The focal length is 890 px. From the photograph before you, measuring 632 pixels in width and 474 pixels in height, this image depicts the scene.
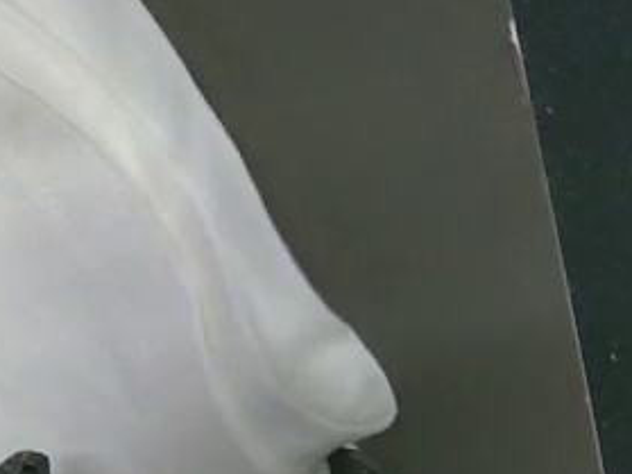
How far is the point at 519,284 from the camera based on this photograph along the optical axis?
0.145 metres

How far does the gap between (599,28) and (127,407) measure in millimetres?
95

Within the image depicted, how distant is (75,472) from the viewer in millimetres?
153

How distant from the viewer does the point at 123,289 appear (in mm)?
148

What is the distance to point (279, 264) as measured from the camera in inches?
5.80

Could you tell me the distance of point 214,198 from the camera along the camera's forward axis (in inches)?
5.70

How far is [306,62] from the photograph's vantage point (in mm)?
149

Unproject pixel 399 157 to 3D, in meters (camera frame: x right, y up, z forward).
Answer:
(0.013, 0.012, 0.147)

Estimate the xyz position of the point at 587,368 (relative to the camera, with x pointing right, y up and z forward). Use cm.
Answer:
(4.2, -2.1, 14.5)

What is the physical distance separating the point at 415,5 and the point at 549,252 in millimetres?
43

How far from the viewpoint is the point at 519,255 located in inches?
5.72

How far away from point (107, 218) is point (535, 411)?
0.077m

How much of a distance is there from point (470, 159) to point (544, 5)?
2.4 centimetres

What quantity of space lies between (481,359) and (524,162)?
0.103ft

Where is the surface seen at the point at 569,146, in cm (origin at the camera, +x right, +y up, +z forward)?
(3.8, 1.3, 14.4)

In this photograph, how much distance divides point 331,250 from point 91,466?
0.057 meters

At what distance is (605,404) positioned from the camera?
0.475 feet

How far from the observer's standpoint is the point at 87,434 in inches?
5.96
